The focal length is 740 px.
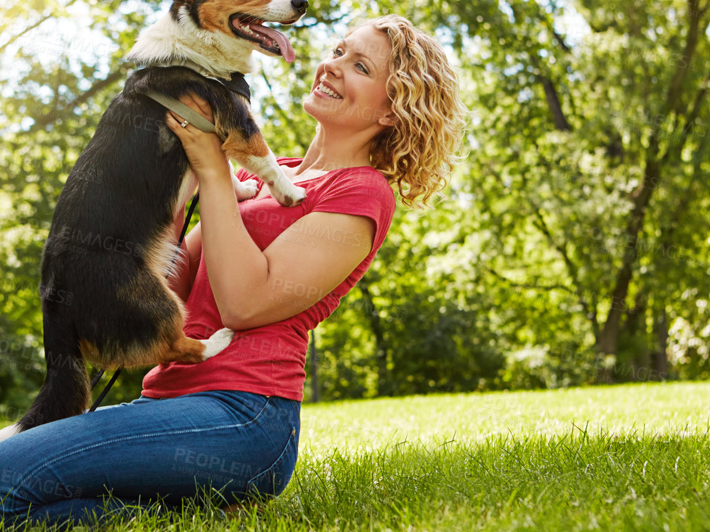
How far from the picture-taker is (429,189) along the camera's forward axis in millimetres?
2836

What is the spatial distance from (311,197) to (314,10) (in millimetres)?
11411

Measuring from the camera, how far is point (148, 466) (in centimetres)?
215

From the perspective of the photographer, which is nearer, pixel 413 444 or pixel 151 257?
pixel 151 257

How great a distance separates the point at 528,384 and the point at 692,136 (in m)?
6.52

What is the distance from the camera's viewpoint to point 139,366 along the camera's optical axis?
2.30m

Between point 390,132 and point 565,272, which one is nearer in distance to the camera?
point 390,132

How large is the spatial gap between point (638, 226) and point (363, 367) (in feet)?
21.2

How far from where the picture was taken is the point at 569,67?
14443mm

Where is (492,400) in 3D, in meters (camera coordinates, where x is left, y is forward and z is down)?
(-1.46, 8.04, 1.43)

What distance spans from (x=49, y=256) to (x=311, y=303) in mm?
870

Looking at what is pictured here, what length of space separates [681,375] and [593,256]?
954cm

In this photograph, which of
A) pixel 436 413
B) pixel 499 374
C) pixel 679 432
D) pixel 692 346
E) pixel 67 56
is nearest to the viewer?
pixel 679 432

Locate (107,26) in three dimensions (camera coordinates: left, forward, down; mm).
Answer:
(4526, 13080, -4393)

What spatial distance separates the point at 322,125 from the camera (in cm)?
272

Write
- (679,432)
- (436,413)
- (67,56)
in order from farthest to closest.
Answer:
(67,56)
(436,413)
(679,432)

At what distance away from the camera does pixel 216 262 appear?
2.25 m

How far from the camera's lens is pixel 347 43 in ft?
8.99

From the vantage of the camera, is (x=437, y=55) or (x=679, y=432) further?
(x=679, y=432)

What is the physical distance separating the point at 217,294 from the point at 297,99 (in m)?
10.7

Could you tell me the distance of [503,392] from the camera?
10667 millimetres

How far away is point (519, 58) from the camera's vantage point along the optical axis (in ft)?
48.7

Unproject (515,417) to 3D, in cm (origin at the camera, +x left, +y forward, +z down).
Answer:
(-118, 558, 111)
